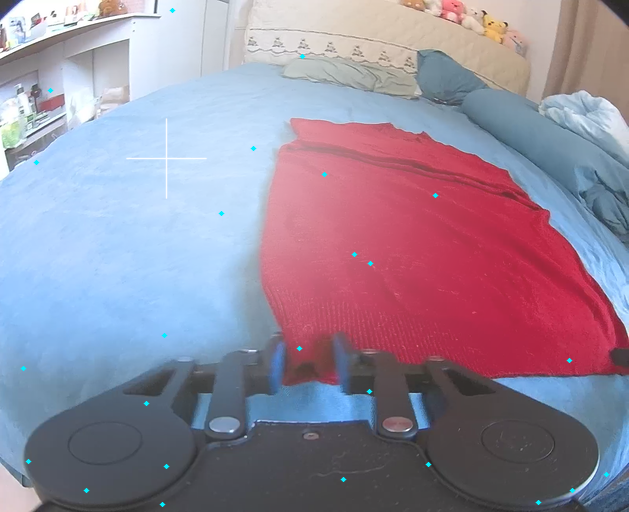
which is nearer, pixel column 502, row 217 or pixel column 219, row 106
pixel column 502, row 217
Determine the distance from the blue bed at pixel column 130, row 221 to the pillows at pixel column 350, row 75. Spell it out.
one hundred twenty-five centimetres
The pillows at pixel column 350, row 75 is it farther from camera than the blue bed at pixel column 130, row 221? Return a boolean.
true
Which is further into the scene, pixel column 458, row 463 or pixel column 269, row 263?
pixel column 269, row 263
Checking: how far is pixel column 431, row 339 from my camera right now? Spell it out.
seventeen centimetres
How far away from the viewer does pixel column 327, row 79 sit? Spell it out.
one hundred eight centimetres
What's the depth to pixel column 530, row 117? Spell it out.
sixty-seven centimetres
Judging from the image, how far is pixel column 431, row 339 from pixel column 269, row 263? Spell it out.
twelve centimetres
